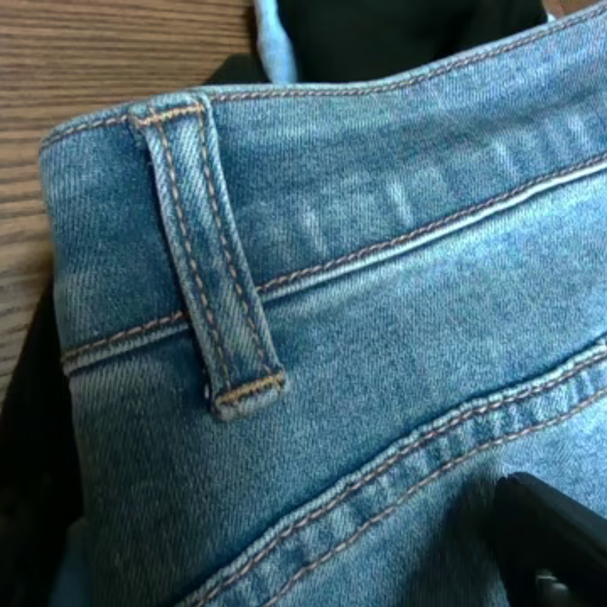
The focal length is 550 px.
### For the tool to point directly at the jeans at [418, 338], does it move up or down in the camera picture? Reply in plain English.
From the wrist cam's viewpoint, getting the tool on the jeans at [418, 338] means going up.

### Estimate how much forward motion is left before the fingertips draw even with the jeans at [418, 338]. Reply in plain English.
Moving straight along its axis, the tool tip reaches the level of the jeans at [418, 338] after 0.4 in.

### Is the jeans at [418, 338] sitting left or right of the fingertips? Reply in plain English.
To grasp the jeans at [418, 338], the jaws have to slide right.

